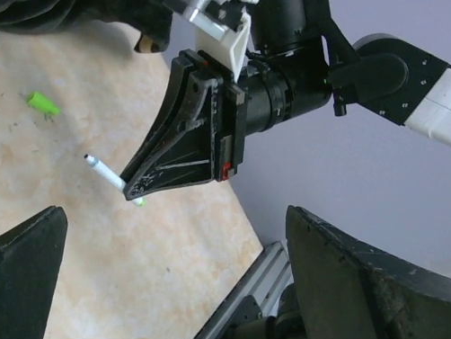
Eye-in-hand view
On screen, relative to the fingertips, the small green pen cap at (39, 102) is higher.
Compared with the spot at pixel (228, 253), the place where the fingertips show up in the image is higher.
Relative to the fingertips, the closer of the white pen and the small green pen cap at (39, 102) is the white pen.
